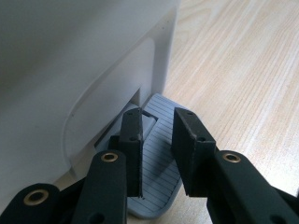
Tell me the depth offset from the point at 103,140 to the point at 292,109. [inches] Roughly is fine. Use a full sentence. Seen from the camera, the point at 292,109 lies further off than the point at 103,140 by about 2 inches.
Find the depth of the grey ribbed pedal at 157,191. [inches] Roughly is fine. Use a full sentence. The depth at the grey ribbed pedal at 157,191 is 3 inches.
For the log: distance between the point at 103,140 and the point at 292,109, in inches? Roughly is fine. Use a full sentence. distance from the point at 103,140 to the point at 292,109 is roughly 5 inches
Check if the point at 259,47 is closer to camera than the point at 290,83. No
